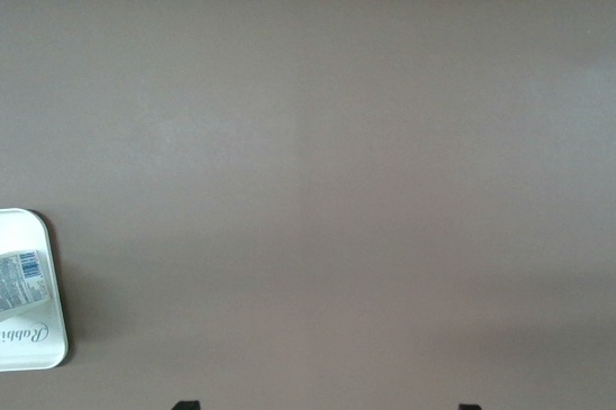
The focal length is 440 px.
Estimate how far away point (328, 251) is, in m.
0.57
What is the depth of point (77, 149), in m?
0.55
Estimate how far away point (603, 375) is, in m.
0.58
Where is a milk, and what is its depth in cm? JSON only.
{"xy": [20, 278], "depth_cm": 54.3}
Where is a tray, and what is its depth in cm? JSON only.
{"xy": [28, 347], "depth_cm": 58.5}
